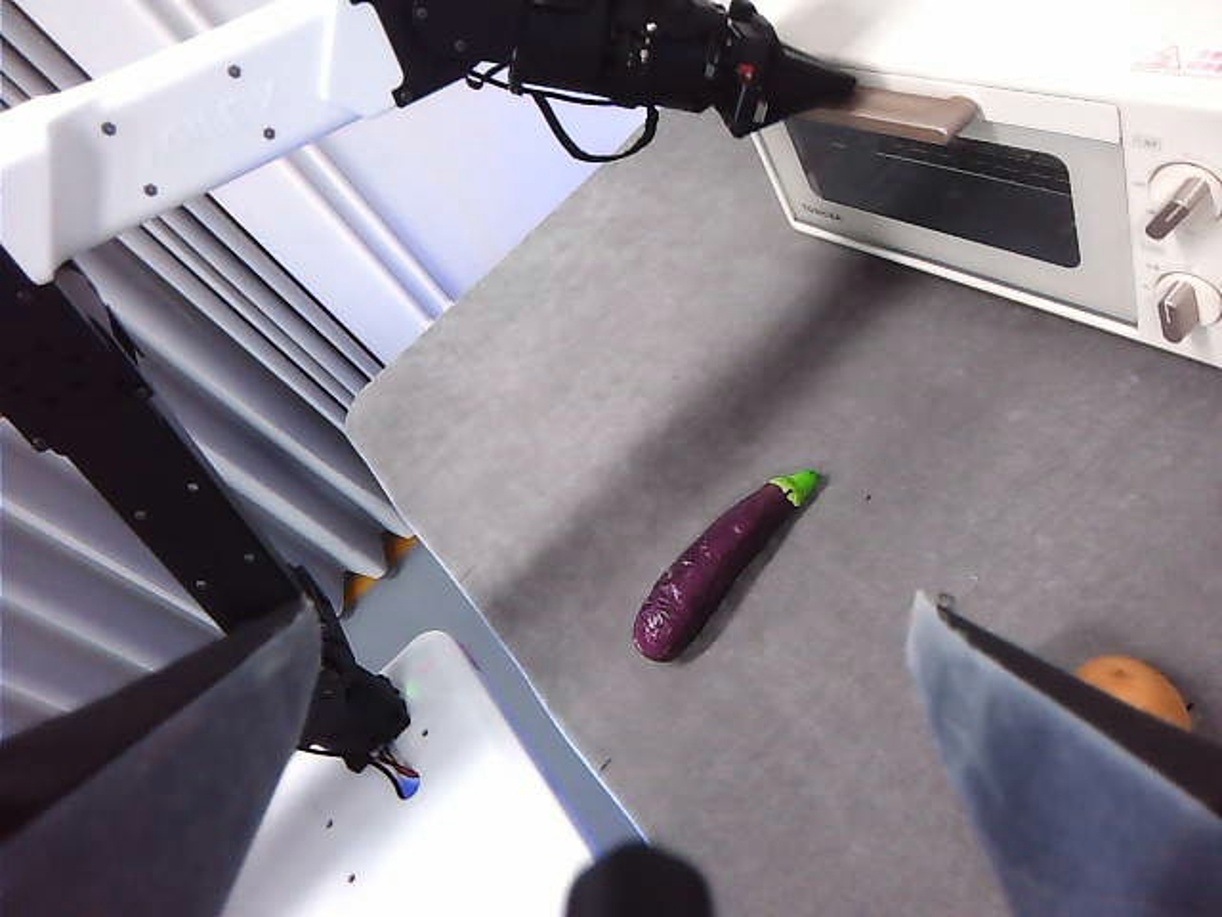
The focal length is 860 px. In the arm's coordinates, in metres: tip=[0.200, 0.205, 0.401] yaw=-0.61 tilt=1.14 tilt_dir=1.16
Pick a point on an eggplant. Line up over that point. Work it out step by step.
Eggplant: pixel (716, 562)
Where the gripper would land: below the picture
Error right in the picture ≈ -0.079 m
Error up in the picture ≈ 0.251 m
Picture right, in the arm's axes = (cos(yaw), sin(yaw)) = (cos(-0.61), sin(-0.61)) = (0.820, -0.573)
Picture up, in the arm's axes = (-sin(yaw), cos(yaw)) = (0.573, 0.820)
Move = error right × picture right + error up × picture up = -0.079 × (0.820, -0.573) + 0.251 × (0.573, 0.820) = (0.079, 0.251) m
Goal = tip + move = (0.200, 0.205) + (0.079, 0.251) = (0.279, 0.456) m
Length of the move = √(0.079² + 0.251²) = 0.263 m
Lined up to begin with (within 0.02 m)? 0.263 ≥ 0.02, so no
